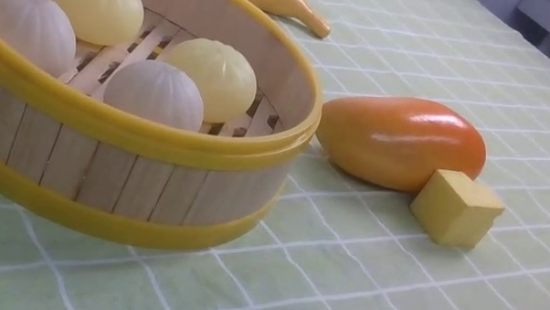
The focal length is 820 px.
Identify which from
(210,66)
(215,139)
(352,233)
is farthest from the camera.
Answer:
(352,233)

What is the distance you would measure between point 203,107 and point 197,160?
5.9 centimetres

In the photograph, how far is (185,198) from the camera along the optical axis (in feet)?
1.28

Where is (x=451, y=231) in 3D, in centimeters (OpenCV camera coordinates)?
(11.0, 4.9, 54.1)

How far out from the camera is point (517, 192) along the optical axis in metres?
0.68

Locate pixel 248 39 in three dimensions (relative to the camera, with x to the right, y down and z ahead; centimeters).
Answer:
(-1.8, -7.3, 53.5)

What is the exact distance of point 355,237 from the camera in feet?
1.68

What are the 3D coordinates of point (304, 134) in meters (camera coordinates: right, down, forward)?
(0.015, -0.010, 0.441)

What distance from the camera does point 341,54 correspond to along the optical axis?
2.461 feet

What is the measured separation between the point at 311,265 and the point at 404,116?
0.14m

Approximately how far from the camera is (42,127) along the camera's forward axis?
1.184 feet

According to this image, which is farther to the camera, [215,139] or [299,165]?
[299,165]

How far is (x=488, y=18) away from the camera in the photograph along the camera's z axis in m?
1.09

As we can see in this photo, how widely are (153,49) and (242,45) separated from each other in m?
0.06

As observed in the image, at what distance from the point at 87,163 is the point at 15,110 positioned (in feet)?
0.13

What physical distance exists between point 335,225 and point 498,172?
23.6cm

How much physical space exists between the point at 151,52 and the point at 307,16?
25.3 cm

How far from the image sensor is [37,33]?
15.69 inches

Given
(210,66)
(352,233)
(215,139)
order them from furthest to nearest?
(352,233) → (210,66) → (215,139)

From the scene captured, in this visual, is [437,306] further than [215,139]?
Yes

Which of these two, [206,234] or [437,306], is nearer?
[206,234]

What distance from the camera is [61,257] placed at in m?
0.36

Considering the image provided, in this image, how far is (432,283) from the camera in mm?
512
